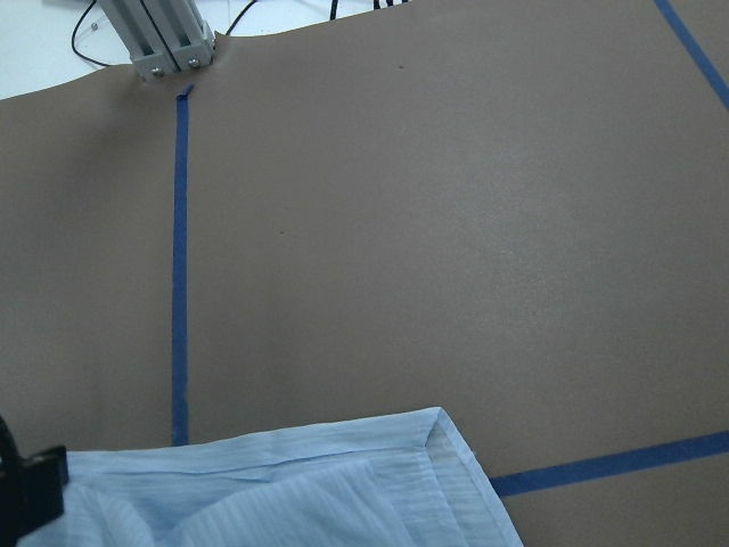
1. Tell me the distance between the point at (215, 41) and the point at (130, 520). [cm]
38.0 cm
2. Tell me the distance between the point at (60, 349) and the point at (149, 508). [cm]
13.0 cm
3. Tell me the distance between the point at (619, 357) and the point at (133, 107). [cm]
41.9 cm
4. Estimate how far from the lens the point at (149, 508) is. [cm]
28.6 cm
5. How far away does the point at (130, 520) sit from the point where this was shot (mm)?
284 mm
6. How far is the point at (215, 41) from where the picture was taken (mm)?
461 mm
